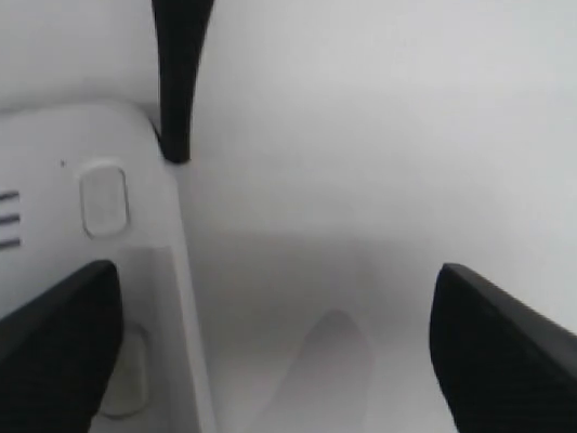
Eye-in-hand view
[request] camera to the spot at (39, 133) distance pls
Tell me briefly.
[reply] From the lens, the spot at (39, 133) is about 142 mm away.
[request] camera to the spot at (123, 287) distance pls
Tell me briefly.
[reply] From the lens, the spot at (123, 287) is about 106 mm away.
[request] camera to the spot at (411, 36) distance pls
Tell me briefly.
[reply] From the lens, the spot at (411, 36) is about 176 mm away.
[request] camera to the spot at (392, 320) distance pls
Tell me briefly.
[reply] From the lens, the spot at (392, 320) is about 153 mm away.
[request] camera to the spot at (183, 157) distance pls
Tell me briefly.
[reply] From the lens, the spot at (183, 157) is about 151 mm away.
